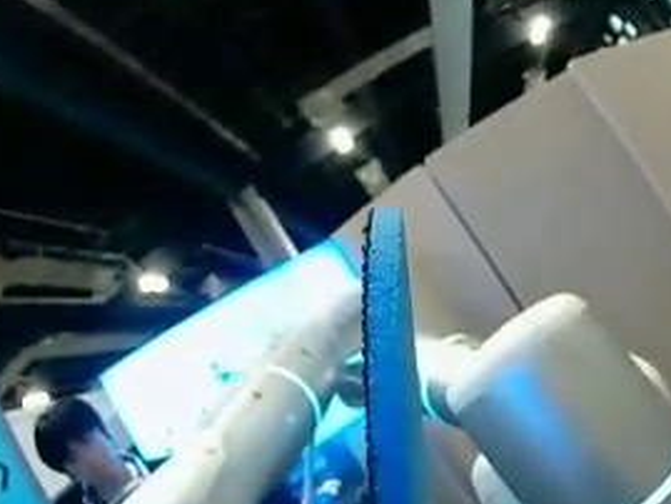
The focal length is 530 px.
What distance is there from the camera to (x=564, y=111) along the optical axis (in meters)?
1.815

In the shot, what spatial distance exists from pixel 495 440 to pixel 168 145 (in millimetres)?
5281

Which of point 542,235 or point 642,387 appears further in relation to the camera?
point 542,235

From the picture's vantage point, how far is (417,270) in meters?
2.058

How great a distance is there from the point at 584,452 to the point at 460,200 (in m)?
1.831

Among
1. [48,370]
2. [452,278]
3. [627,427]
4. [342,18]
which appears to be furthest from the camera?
[48,370]

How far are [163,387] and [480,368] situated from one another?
5.689ft

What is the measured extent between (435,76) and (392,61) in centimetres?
58.9

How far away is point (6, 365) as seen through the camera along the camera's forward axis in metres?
5.206

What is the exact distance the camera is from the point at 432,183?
2025 mm

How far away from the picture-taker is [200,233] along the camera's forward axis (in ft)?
20.313

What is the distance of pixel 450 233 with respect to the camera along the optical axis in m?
1.999

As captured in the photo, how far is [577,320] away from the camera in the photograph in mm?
240

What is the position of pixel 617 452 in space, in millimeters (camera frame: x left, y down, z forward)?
(-131, 90, 206)

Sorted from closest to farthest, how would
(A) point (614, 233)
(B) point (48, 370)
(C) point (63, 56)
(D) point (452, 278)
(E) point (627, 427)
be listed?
1. (E) point (627, 427)
2. (A) point (614, 233)
3. (D) point (452, 278)
4. (C) point (63, 56)
5. (B) point (48, 370)

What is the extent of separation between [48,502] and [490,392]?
268.4 centimetres

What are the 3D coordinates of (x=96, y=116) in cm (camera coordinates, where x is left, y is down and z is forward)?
(213.5, -130.7, 427.4)

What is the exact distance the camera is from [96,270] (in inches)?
217.03

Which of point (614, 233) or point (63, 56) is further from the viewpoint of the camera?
point (63, 56)

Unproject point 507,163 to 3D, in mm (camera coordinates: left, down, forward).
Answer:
(-631, -355, 1904)

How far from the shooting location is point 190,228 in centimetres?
610.7

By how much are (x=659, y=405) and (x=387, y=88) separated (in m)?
5.873
